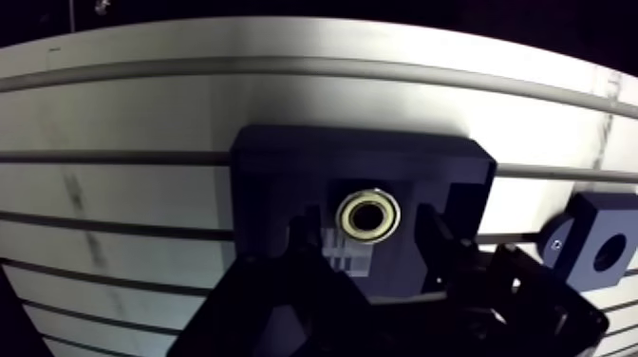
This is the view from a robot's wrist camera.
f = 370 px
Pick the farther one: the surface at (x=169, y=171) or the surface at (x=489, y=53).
the surface at (x=169, y=171)
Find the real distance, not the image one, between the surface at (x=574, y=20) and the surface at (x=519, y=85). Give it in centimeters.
approximately 5.5 centimetres
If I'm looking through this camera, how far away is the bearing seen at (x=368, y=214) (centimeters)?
approximately 18.3 centimetres
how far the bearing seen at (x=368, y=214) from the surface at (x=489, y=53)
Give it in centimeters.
approximately 10.6 centimetres
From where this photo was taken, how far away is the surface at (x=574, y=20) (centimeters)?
approximately 14.9 centimetres
